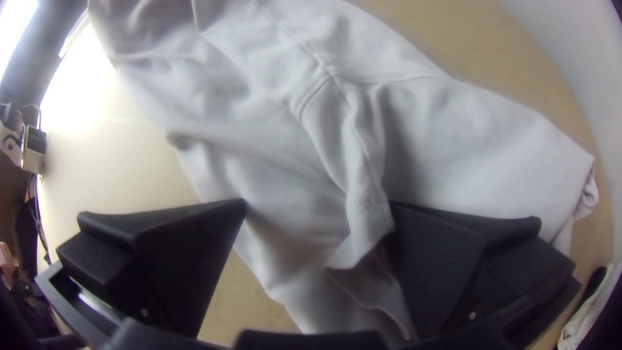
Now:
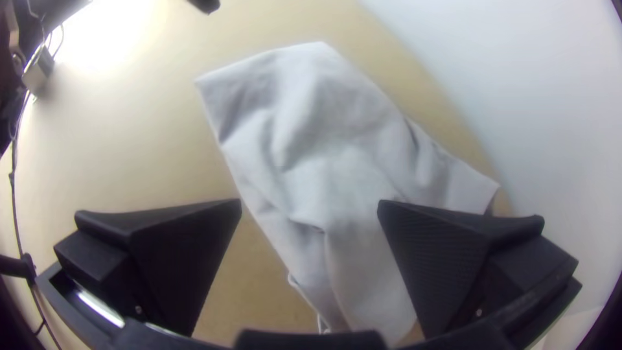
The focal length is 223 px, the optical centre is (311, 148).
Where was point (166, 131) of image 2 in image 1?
[126, 175]
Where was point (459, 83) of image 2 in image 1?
out of view
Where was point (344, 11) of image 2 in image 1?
out of view
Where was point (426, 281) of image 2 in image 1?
on the gripper
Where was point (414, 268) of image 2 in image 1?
on the gripper
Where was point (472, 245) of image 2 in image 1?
on the gripper
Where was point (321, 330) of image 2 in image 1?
out of view
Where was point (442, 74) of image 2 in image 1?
out of view
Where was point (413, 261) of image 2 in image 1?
on the gripper
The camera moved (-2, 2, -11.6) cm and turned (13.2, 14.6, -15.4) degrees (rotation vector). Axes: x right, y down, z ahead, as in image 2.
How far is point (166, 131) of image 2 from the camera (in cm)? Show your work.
Same point in image 1: (126, 175)
Lens distortion: too large to triangulate
Depth by eye: about 20.0 cm
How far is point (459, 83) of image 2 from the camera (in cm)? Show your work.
Same point in image 1: out of view, so can't triangulate
Depth by eye: about 38.2 cm
